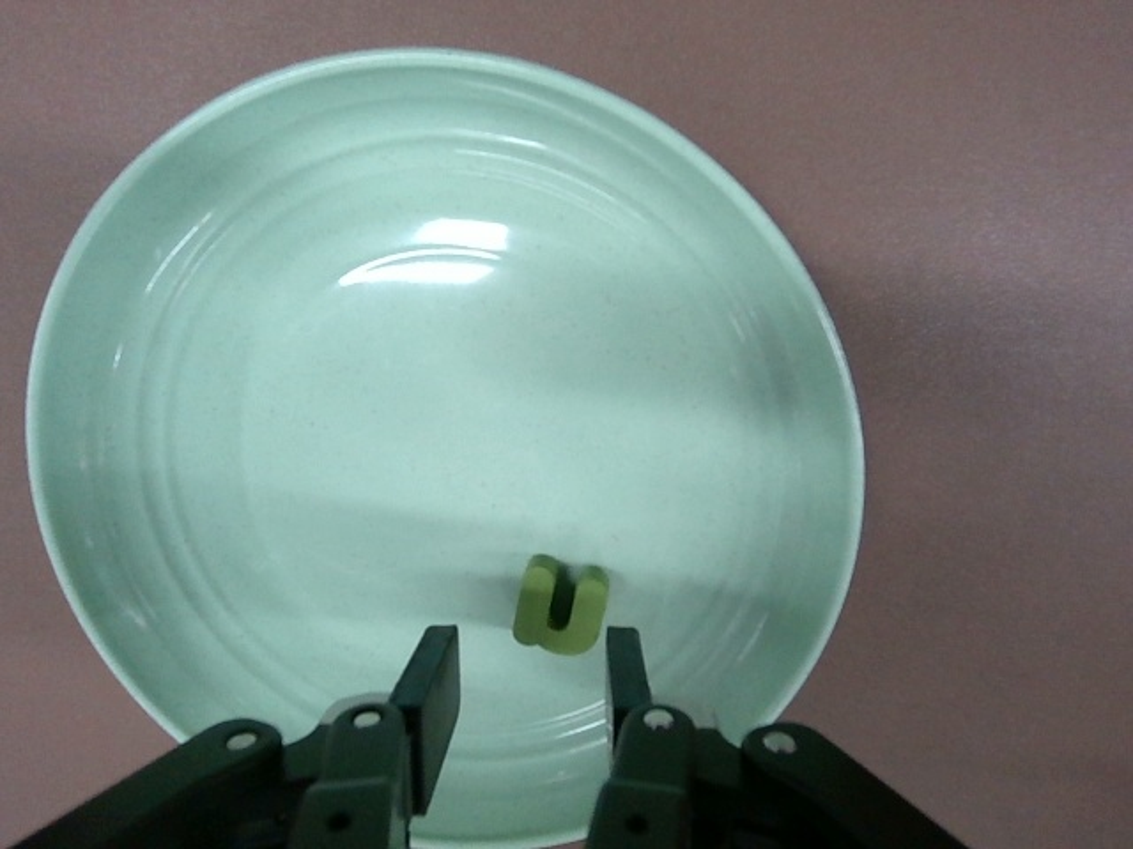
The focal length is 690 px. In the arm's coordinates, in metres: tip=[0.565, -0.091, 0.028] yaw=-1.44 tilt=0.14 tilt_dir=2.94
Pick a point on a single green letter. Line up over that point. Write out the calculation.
Single green letter: pixel (560, 604)
Where the gripper would land: (537, 645)
Gap right in the image ≈ 0.005 m
Gap up in the image ≈ 0.009 m
Image right, in the arm's axes = (cos(yaw), sin(yaw)) = (cos(-1.44), sin(-1.44)) = (0.130, -0.991)
Image up, in the arm's axes = (-sin(yaw), cos(yaw)) = (0.991, 0.130)
Move = gap right × image right + gap up × image up = 0.005 × (0.130, -0.991) + 0.009 × (0.991, 0.130) = (0.010, -0.004) m
Target = tip + move = (0.565, -0.091) + (0.010, -0.004) = (0.575, -0.095) m
Length of the move = √(0.010² + (-0.004)²) = 0.011 m
Lined up to begin with (within 0.02 m)? 0.011 < 0.02, so yes
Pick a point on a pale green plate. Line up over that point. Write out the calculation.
Pale green plate: pixel (213, 266)
Where the gripper would land: (537, 645)
Gap right in the image ≈ -0.077 m
Gap up in the image ≈ 0.101 m
Image right, in the arm's axes = (cos(yaw), sin(yaw)) = (cos(-1.44), sin(-1.44)) = (0.130, -0.991)
Image up, in the arm's axes = (-sin(yaw), cos(yaw)) = (0.991, 0.130)
Move = gap right × image right + gap up × image up = -0.077 × (0.130, -0.991) + 0.101 × (0.991, 0.130) = (0.090, 0.089) m
Target = tip + move = (0.565, -0.091) + (0.090, 0.089) = (0.655, -0.002) m
Length of the move = √(0.090² + 0.089²) = 0.127 m
Lined up to begin with (within 0.02 m)? 0.127 ≥ 0.02, so no
